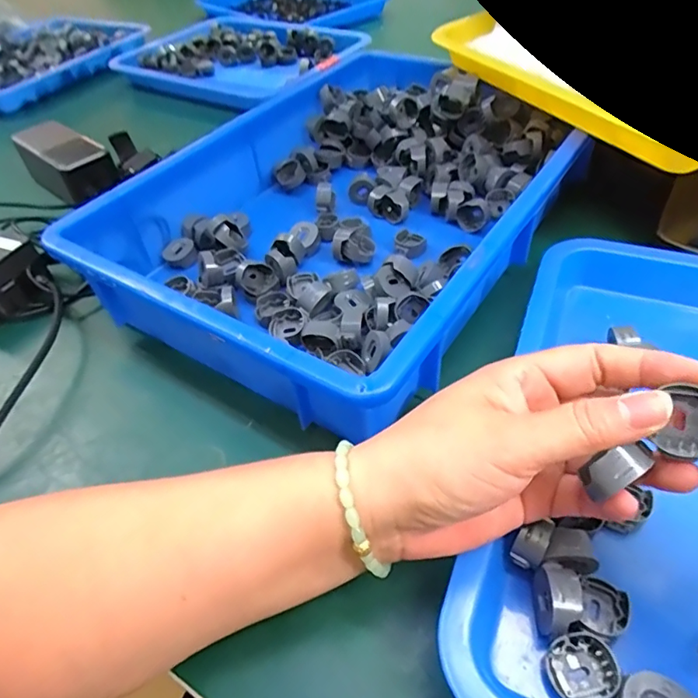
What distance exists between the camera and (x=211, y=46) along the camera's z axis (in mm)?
844

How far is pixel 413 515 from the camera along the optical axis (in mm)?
207

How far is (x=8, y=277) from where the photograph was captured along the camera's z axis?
1.378 feet

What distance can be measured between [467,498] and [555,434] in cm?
4.2

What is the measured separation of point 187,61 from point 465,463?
0.840m

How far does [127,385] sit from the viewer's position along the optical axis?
375 millimetres

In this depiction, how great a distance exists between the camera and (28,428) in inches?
13.77

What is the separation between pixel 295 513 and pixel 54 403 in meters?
0.245

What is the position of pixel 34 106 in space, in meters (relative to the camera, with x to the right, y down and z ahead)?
(-0.467, -0.361, 0.765)

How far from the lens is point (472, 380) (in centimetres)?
23.1

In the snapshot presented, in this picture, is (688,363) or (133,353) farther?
(133,353)

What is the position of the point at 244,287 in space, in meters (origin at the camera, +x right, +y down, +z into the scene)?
(-0.083, -0.049, 0.411)

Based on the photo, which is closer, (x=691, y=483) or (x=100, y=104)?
(x=691, y=483)

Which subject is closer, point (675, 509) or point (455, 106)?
point (675, 509)

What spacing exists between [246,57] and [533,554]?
2.785 ft

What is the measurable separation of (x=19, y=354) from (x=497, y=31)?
537 millimetres

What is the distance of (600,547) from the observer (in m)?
0.268

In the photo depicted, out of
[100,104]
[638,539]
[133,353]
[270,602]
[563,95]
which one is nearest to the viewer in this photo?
[270,602]

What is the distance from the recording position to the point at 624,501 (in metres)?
0.199

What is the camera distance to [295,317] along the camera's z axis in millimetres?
388

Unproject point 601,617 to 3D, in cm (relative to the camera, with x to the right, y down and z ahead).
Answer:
(11.8, 12.6, 24.2)

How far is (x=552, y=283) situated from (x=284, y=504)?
0.286 metres

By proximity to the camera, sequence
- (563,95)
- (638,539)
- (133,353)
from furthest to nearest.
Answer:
(563,95)
(133,353)
(638,539)
